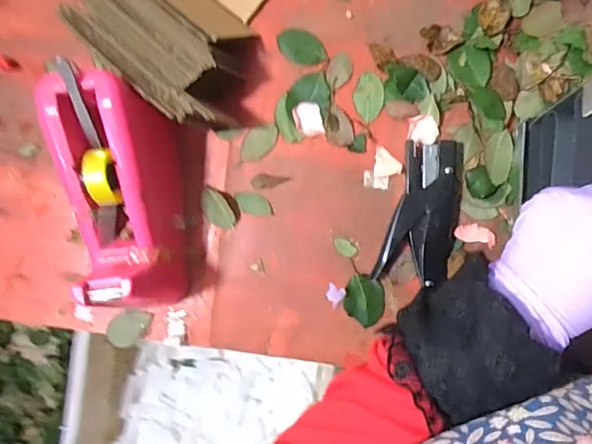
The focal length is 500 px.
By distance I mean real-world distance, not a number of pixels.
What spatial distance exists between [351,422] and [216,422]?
904 mm

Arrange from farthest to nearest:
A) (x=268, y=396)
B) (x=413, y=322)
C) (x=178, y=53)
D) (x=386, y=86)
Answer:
1. (x=268, y=396)
2. (x=386, y=86)
3. (x=178, y=53)
4. (x=413, y=322)

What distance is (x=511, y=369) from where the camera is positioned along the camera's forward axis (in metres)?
0.26

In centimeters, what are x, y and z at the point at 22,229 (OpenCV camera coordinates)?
(-25.9, 0.8, 53.1)

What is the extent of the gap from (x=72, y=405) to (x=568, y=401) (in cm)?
93.6

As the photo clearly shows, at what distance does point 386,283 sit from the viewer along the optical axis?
48.4 centimetres

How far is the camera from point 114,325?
0.52 meters

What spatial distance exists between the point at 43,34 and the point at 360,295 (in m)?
0.40

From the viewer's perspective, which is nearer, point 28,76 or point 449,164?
point 449,164

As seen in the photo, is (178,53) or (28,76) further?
(28,76)

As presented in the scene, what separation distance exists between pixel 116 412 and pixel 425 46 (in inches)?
38.71

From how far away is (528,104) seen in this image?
0.45m

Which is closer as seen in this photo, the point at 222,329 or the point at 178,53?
the point at 178,53

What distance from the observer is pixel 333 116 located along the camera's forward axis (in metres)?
0.49

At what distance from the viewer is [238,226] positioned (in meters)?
0.51

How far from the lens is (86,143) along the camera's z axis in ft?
1.46

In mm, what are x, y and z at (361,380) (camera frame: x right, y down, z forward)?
(44, 101, 312)

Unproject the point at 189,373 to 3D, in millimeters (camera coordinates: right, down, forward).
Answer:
(-223, 337, 1146)

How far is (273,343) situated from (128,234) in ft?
0.56

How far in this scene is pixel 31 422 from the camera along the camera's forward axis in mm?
1384

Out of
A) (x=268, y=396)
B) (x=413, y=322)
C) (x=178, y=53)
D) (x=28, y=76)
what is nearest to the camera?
(x=413, y=322)

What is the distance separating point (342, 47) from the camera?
49.4 centimetres

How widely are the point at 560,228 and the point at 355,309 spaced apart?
0.802 feet
